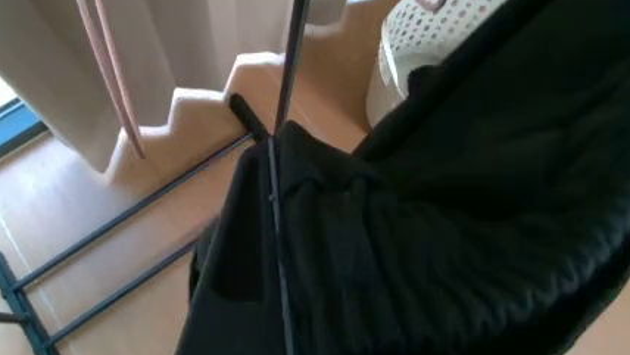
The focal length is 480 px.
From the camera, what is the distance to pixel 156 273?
3.813 feet

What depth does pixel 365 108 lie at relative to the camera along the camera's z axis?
1.38m

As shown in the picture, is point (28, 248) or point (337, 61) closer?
point (28, 248)

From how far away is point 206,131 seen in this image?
1.29 metres

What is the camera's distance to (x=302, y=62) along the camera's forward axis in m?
1.40

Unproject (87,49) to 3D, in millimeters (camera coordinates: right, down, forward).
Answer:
(-427, -241, 854)

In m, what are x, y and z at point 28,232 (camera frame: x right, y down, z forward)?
(-0.727, 0.138, 1.137)

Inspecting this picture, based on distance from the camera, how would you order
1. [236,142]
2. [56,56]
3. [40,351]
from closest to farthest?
[56,56]
[40,351]
[236,142]

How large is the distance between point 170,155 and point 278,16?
45.6cm

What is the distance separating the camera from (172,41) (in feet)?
3.42

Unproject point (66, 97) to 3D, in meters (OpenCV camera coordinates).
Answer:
(-0.489, -0.157, 0.891)

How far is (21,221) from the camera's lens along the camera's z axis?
114.0 cm

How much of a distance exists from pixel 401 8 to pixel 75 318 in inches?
42.27

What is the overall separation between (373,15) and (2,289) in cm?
126.1

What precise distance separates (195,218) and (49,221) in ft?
1.22

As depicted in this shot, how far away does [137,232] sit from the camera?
46.89 inches

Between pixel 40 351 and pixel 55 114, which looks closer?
pixel 55 114

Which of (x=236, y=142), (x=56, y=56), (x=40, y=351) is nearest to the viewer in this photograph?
(x=56, y=56)

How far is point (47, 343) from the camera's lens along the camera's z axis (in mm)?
1060

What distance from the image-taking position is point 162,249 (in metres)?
1.19

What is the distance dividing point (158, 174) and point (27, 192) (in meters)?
0.34

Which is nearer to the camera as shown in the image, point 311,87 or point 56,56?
point 56,56

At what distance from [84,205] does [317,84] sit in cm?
71.7
